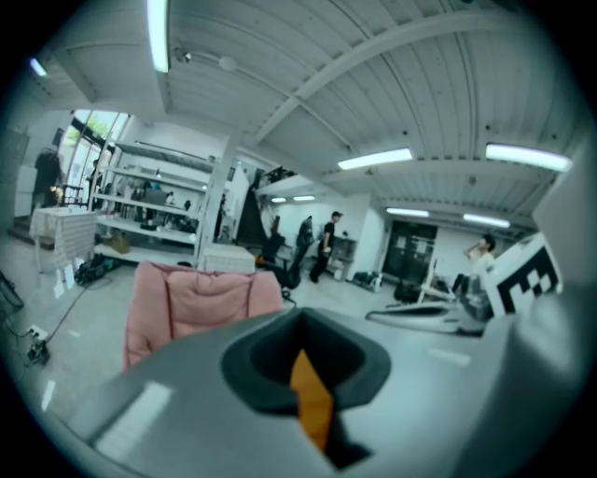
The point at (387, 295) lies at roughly three hundred twenty-five centimetres from the camera.
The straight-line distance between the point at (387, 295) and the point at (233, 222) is five hundred three centimetres.
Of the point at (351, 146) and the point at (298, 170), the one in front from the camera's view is the point at (351, 146).
